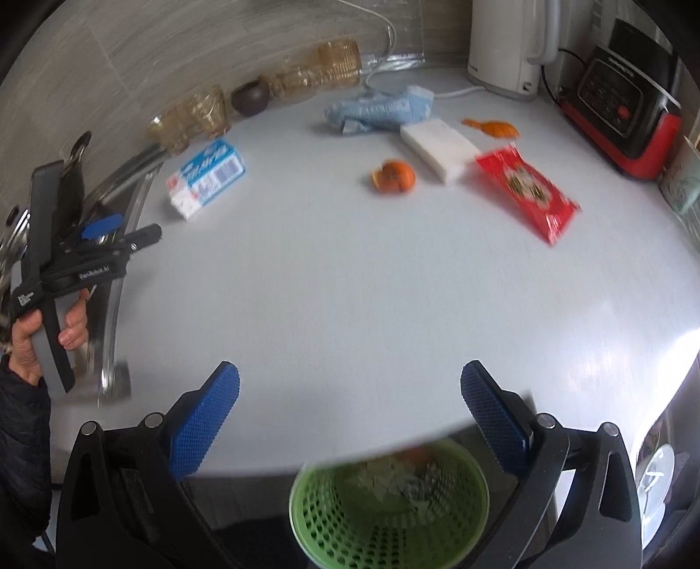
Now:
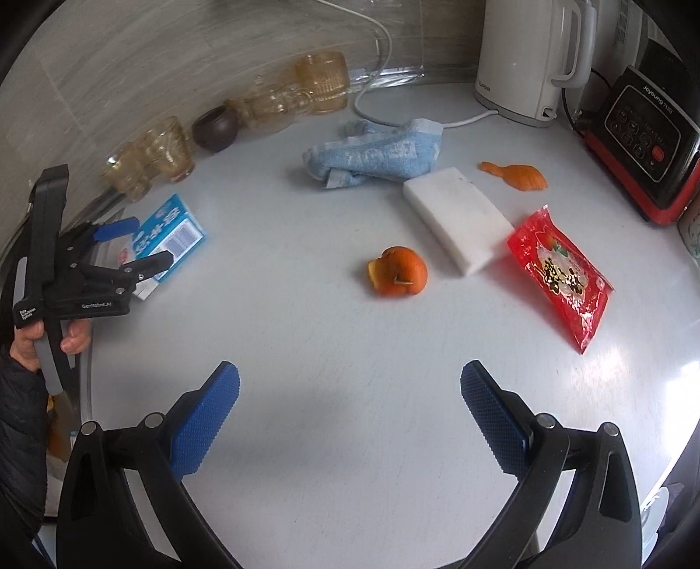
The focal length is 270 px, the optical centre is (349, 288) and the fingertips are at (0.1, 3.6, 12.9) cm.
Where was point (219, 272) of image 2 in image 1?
[256, 191]
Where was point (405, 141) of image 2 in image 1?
[402, 100]
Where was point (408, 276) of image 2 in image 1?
[400, 177]
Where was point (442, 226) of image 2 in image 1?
[427, 151]
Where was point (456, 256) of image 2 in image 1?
[438, 170]
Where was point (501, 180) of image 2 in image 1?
[480, 131]
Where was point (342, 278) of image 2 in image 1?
[352, 186]
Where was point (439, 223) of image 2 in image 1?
[425, 149]
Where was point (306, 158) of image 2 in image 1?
[326, 113]
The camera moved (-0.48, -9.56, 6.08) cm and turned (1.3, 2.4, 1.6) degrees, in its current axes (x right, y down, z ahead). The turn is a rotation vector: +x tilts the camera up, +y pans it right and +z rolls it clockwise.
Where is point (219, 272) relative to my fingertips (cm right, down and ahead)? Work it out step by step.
Match in image 1: (256, 191)
Lens distortion: too large to triangulate
Depth ≈ 23.8 cm
Right of the camera ≈ -12.5 cm
Down from the camera ≈ -1.5 cm
From the fingertips = (right, down, depth) - fingertips = (-12.5, -1.5, 23.8) - (0.1, 3.6, 12.9) = (-12.6, -5.1, 10.9) cm
Would closing now pinch that exact spot? no
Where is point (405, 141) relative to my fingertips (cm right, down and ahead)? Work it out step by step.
Match in image 1: (402, 100)
Lens distortion: too large to triangulate
Depth ≈ 22.7 cm
Right of the camera ≈ 5.4 cm
Down from the camera ≈ -14.1 cm
From the fingertips = (right, down, depth) - fingertips = (5.4, -14.1, 22.7) - (0.1, 3.6, 12.9) = (5.3, -17.7, 9.8) cm
Would closing now pinch that exact spot? no
